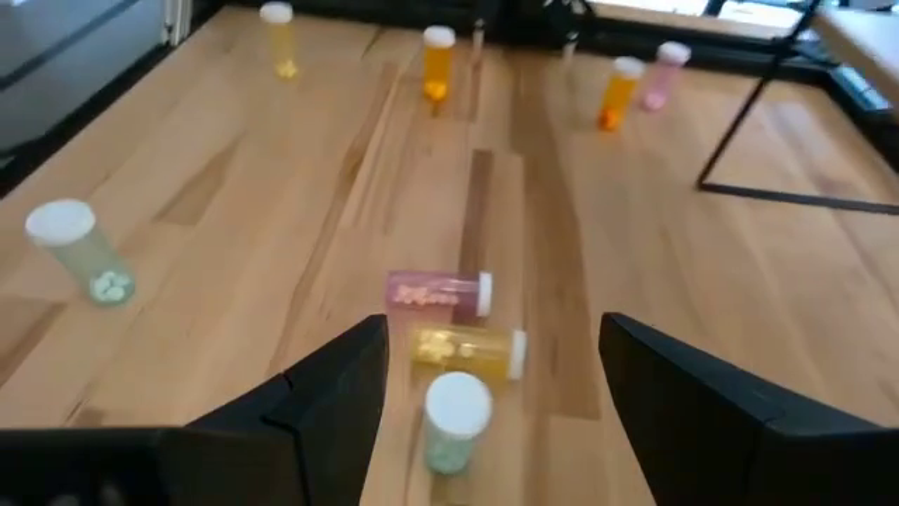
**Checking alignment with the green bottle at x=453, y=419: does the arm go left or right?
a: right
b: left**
b

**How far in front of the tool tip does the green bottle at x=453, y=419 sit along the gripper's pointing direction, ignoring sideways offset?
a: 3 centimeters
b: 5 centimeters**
b

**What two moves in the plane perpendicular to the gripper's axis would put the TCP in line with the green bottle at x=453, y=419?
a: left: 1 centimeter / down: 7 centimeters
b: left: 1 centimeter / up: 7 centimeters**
a

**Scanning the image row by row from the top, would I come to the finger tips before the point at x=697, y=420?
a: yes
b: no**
a

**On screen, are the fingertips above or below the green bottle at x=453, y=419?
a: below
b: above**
b

